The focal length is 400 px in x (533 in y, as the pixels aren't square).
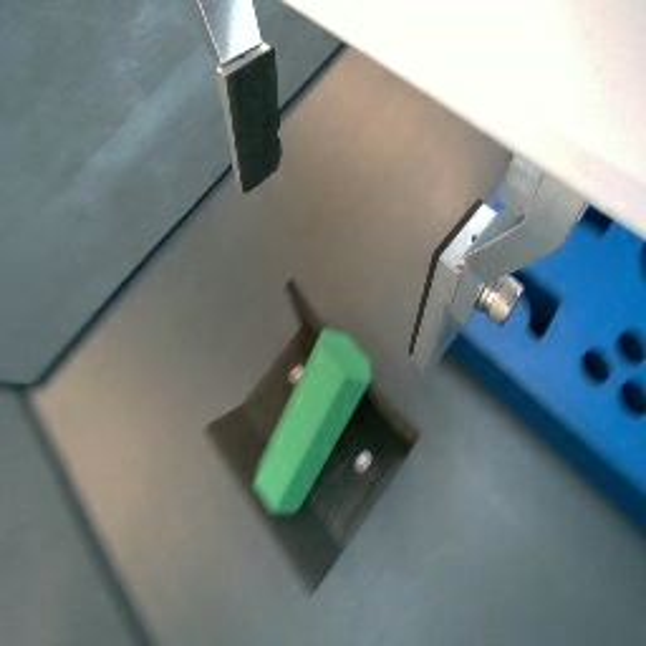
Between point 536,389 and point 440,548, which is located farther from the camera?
point 440,548

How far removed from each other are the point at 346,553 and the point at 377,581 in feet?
0.09

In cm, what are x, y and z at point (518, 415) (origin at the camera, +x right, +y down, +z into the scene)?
(15.7, 5.4, 30.3)

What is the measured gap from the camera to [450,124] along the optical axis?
387 mm

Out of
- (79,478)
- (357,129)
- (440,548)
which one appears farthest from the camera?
(357,129)

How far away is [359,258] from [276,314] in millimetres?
85

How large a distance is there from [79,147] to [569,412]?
0.42 meters

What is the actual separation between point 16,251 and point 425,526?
38.8cm

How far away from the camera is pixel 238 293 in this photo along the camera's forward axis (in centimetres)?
36.9

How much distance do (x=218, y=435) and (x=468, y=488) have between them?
195mm

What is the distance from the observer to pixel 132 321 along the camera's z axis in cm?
37.6

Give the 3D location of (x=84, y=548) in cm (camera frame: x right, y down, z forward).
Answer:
(-18.8, 13.8, 31.7)

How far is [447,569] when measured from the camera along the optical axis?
290mm

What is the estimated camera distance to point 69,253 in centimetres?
36.0

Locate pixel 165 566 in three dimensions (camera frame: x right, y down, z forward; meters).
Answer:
(-0.122, 0.148, 0.316)

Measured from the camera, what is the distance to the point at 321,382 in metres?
0.25

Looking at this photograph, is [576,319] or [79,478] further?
[79,478]

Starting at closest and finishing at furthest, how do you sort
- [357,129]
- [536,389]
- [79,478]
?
[536,389]
[79,478]
[357,129]

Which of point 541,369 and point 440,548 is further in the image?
point 440,548

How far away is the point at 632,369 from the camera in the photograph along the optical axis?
261 millimetres

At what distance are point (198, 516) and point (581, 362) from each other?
1.012 ft

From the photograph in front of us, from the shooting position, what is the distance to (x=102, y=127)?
35.3 cm

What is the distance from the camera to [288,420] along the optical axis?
0.872 ft
